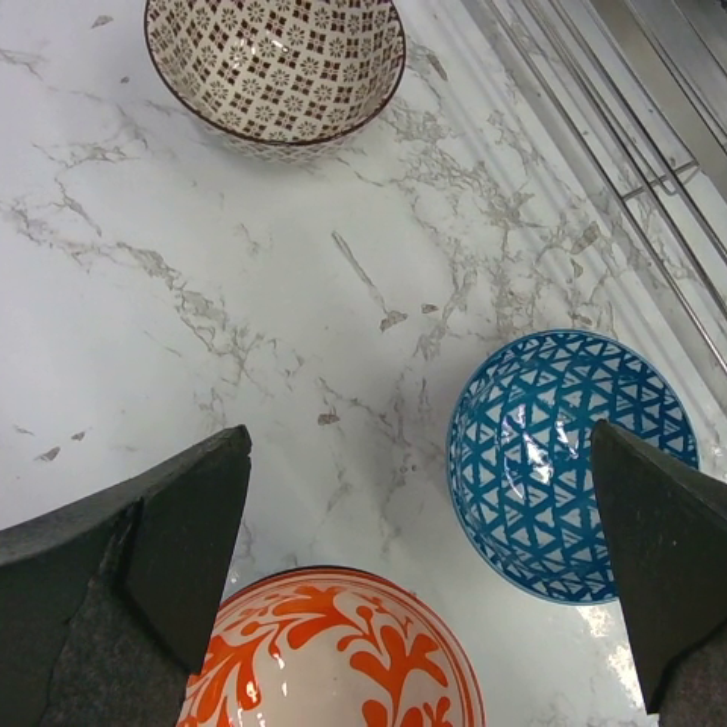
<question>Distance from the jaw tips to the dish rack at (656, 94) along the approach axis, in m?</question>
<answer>about 0.167 m</answer>
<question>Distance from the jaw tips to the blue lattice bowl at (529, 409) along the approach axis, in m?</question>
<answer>about 0.095 m</answer>
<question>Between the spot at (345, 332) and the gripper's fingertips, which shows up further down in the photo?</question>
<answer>the gripper's fingertips</answer>
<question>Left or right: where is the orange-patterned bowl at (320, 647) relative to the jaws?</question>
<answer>left</answer>
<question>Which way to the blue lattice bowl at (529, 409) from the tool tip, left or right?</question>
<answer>right</answer>
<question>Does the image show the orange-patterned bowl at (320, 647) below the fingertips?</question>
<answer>yes</answer>
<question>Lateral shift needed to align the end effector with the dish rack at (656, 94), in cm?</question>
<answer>right 10.0 cm</answer>
